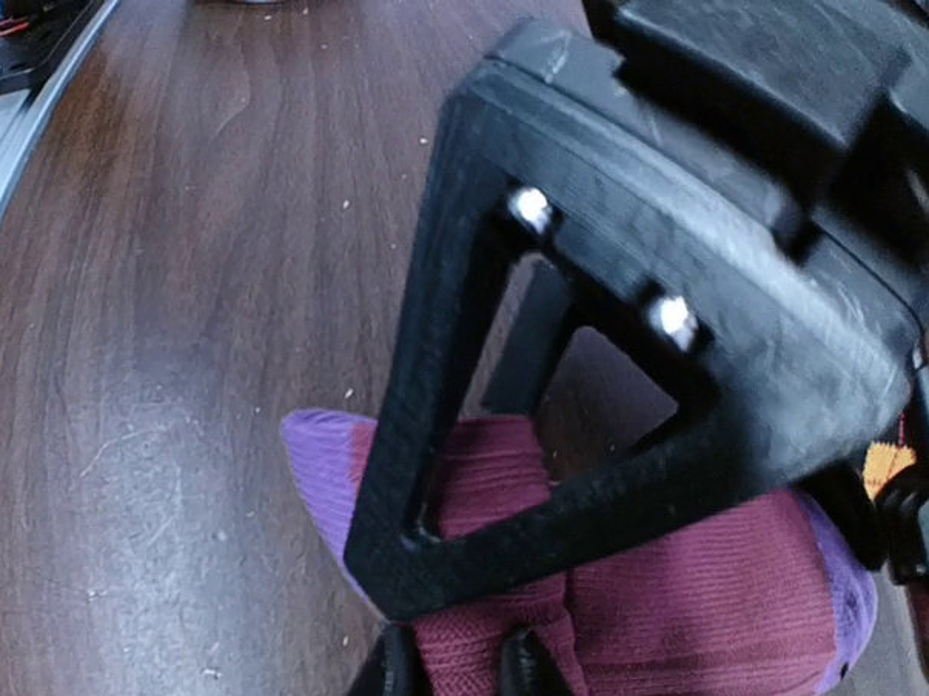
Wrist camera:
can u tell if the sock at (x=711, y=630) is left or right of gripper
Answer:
From what I can see, right.
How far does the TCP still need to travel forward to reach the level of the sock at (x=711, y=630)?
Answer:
Still 1.2 centimetres.
